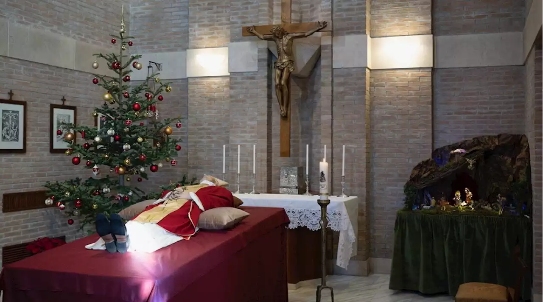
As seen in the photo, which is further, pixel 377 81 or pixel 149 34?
pixel 149 34

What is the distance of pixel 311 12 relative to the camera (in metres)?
7.60

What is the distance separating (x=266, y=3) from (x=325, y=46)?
104cm

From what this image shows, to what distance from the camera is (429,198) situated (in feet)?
22.4

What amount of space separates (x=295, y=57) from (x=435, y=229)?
9.64 feet

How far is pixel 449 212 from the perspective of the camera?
6215 mm

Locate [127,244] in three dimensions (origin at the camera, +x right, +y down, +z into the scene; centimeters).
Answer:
(-91, 59, 338)

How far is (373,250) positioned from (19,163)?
15.9ft

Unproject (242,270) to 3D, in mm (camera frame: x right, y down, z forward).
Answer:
(-229, 929, 4164)

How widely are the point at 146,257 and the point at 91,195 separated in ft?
13.0

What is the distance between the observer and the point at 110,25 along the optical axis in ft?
28.1

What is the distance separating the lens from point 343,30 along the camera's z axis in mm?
7348

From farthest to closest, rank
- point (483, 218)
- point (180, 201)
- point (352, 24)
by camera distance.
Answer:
1. point (352, 24)
2. point (483, 218)
3. point (180, 201)

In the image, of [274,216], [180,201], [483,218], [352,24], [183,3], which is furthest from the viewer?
[183,3]

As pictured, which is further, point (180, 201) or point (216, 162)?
point (216, 162)

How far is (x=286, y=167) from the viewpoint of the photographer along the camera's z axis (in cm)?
715

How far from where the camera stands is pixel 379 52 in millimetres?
7406

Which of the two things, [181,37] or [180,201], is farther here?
[181,37]

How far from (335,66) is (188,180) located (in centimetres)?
286

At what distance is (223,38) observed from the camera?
8.12 meters

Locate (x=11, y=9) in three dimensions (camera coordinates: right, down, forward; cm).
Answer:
(-328, -179, 679)

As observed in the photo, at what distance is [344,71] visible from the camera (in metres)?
7.31

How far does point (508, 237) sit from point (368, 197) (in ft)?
6.56
